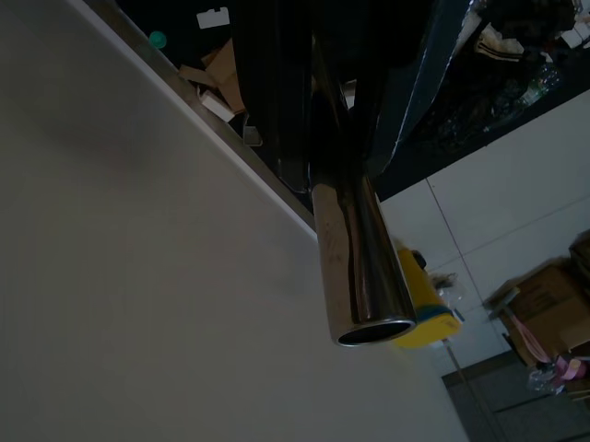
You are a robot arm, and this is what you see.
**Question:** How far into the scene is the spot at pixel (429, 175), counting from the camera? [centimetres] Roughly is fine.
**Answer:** Depth: 107 cm.

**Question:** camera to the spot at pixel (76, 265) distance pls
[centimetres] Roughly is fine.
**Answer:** Somewhere near 33 cm.

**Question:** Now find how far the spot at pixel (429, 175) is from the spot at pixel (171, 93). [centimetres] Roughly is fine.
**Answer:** About 74 cm.

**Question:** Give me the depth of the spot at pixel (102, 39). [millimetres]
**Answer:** I'd say 557 mm.

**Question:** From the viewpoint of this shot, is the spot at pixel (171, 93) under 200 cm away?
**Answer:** yep

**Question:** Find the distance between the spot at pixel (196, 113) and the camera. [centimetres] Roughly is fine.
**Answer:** 70 cm.

